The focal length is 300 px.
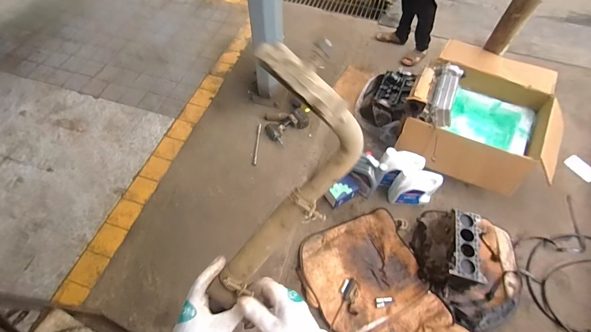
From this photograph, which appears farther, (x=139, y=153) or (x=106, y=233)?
(x=139, y=153)

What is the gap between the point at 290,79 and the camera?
12.20 inches

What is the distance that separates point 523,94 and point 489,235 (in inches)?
36.30

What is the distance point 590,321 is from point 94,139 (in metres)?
2.859

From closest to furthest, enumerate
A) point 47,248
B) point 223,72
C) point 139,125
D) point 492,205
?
1. point 47,248
2. point 492,205
3. point 139,125
4. point 223,72

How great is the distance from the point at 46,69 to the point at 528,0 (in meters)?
3.143

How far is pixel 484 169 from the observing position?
161.2 cm

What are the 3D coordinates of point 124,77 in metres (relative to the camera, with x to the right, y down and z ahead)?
(-1.214, -0.627, 2.132)

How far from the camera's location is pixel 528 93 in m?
1.830

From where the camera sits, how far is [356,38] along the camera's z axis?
2467mm

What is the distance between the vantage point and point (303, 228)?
1.653 m

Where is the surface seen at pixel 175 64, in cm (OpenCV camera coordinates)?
(-88.7, -74.8, 221.8)

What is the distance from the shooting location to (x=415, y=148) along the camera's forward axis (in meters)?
1.705

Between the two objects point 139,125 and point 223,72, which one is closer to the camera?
point 139,125

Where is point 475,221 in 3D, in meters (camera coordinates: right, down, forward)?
(0.871, 0.271, 1.457)

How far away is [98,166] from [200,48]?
3.685 ft

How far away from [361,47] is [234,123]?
1.212 m

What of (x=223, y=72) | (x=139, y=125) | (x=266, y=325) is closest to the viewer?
(x=266, y=325)

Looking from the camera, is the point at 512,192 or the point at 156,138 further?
the point at 156,138

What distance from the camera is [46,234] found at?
1.581 meters

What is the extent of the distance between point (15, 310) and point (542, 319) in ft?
7.286

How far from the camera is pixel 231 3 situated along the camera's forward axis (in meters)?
2.584

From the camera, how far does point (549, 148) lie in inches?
65.11
